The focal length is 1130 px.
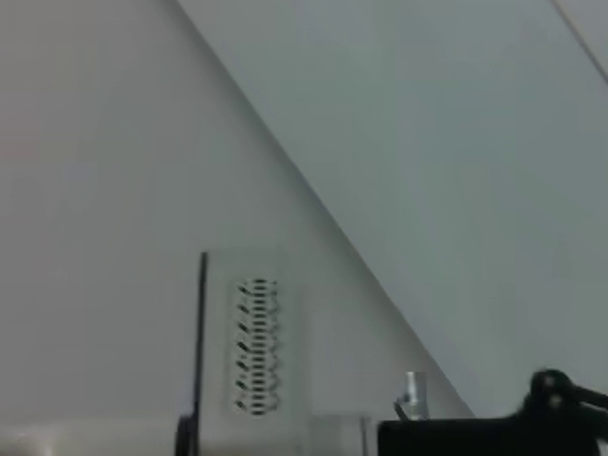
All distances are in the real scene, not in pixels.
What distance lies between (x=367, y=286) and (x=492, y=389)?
152 millimetres

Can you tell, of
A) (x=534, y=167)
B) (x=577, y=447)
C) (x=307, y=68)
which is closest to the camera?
(x=577, y=447)

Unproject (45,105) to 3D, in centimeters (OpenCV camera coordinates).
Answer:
(-21.0, -10.0, 96.0)

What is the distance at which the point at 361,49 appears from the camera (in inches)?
33.04

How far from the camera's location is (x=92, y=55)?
984 mm

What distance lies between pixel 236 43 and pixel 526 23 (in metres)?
0.35

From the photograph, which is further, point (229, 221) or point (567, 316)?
point (229, 221)

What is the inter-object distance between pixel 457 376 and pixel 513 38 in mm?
391

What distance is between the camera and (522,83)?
719 millimetres

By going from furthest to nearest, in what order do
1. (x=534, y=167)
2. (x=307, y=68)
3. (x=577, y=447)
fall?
(x=307, y=68) → (x=534, y=167) → (x=577, y=447)

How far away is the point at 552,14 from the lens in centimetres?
66.4

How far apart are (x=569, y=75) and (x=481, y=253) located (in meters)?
0.22

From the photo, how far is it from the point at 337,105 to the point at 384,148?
0.05 metres

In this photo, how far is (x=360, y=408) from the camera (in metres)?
1.01

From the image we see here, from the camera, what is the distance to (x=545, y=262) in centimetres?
80.3

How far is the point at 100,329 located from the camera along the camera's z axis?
3.086ft

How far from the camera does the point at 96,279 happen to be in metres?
0.95

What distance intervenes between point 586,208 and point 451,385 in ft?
1.11

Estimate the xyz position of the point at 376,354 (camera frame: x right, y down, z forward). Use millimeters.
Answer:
(66, 115, 1024)

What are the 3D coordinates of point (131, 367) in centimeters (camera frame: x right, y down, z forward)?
(-14.0, 11.4, 94.3)

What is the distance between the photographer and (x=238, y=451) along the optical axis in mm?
396

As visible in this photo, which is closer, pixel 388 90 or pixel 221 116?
pixel 388 90
